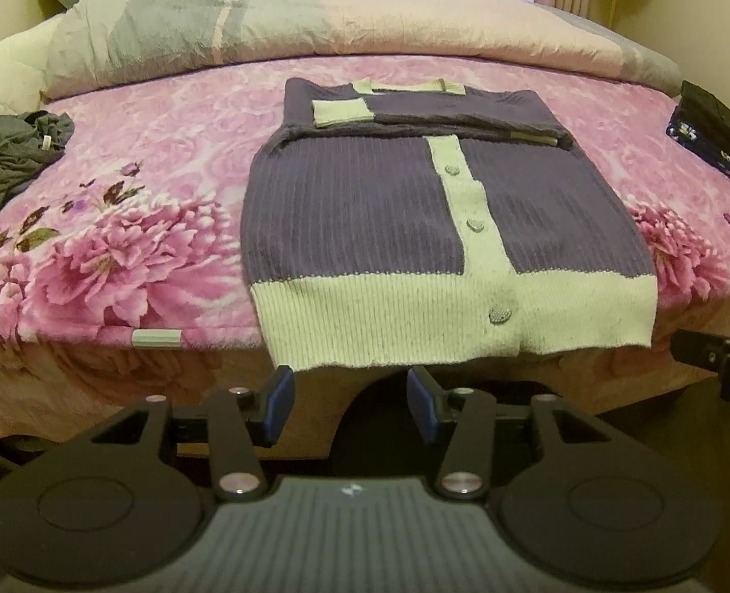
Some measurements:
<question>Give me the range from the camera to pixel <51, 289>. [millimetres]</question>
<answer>299 millimetres</answer>
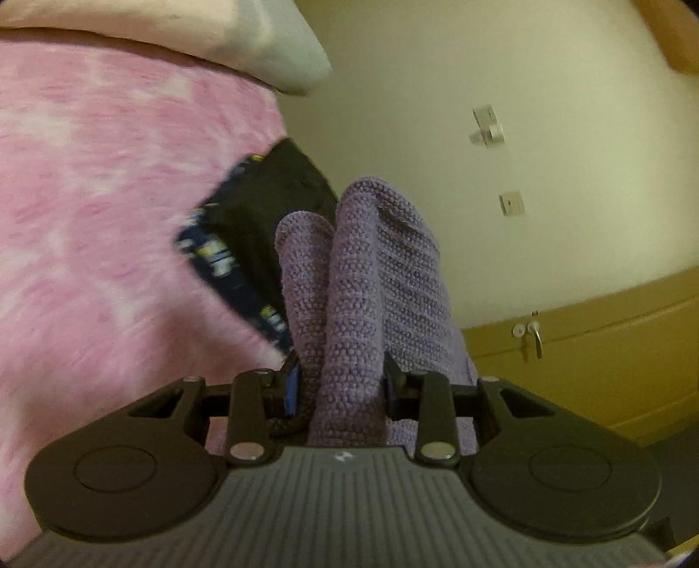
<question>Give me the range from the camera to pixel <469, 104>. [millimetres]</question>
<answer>1178 millimetres</answer>
